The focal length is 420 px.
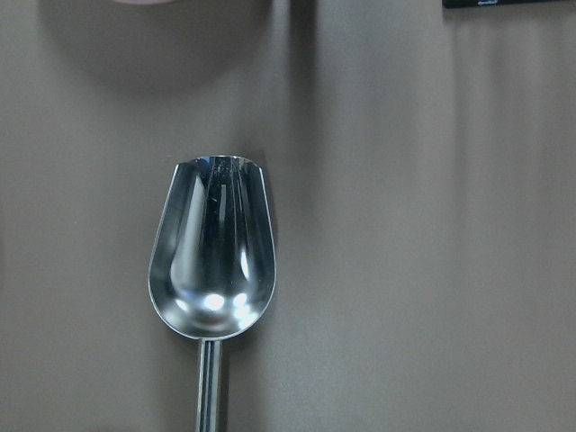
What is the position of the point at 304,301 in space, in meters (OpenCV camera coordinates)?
(0.013, 0.073, 0.352)

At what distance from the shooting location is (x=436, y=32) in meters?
0.349

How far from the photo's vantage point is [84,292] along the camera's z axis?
35.6 centimetres

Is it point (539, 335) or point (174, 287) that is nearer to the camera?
point (174, 287)

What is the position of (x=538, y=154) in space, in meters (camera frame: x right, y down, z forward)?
(0.209, -0.050, 0.347)

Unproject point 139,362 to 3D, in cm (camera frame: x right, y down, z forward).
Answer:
(-12.7, 12.6, 35.5)

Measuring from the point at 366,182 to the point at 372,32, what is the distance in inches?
4.96

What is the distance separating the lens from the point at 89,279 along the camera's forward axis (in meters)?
0.356

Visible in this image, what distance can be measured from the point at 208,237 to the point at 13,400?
22.6 centimetres

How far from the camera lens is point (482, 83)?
1.143ft

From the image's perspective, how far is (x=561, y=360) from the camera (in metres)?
0.347

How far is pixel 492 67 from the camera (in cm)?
34.8

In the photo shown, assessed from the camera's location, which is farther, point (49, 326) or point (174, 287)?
point (49, 326)

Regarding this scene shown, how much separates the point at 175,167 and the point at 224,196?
0.045 m

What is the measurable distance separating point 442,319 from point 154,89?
31.2 cm

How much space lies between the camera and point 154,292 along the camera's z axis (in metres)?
0.314

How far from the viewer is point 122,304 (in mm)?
355

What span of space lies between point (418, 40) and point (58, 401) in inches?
17.08

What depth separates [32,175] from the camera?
35.7 centimetres

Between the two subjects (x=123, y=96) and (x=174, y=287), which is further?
(x=123, y=96)

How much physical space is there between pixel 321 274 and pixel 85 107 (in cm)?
24.7
